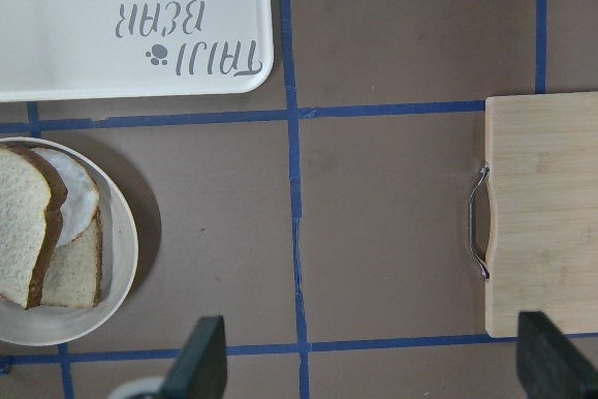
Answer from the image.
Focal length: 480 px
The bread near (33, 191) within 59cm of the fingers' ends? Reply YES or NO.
YES
